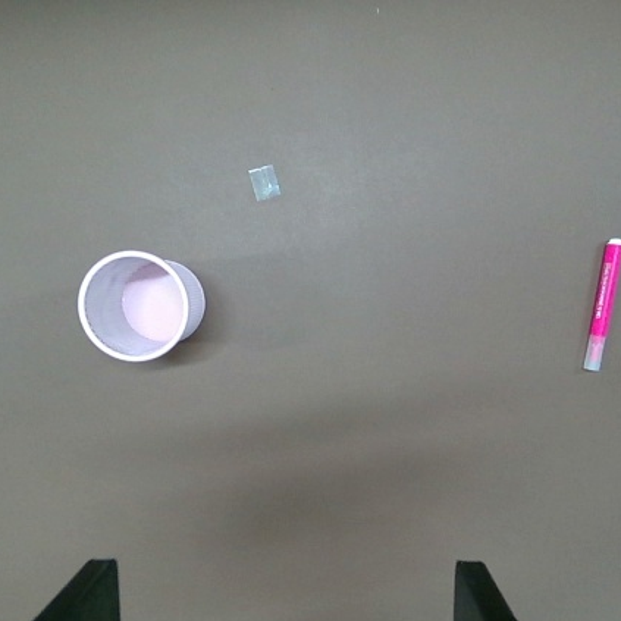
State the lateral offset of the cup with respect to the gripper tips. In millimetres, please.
left: 166 mm
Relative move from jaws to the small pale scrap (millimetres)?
left: 46 mm, up: 192 mm, forward: 395 mm
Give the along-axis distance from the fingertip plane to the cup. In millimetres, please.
390 mm
